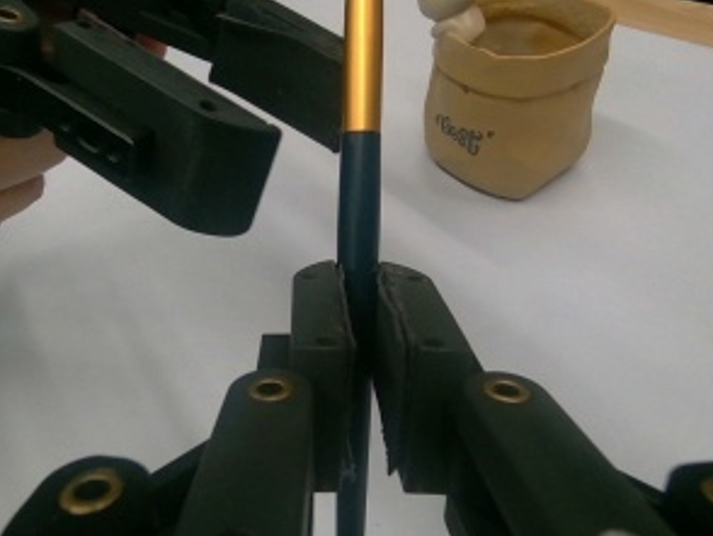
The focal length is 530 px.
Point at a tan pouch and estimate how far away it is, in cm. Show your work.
Position in the image: (515, 100)
Endpoints: (432, 75), (591, 107)
Size in the image = √((591 − 432)² + (107 − 75)²) = 162 px
Physical size ≈ 7.5 cm
Depth = focal length × physical size ÷ size in the image = 530 × 7.5 ÷ 162 = 24.5 cm
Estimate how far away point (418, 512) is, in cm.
18.3
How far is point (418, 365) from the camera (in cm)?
7.2
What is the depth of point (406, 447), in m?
0.08
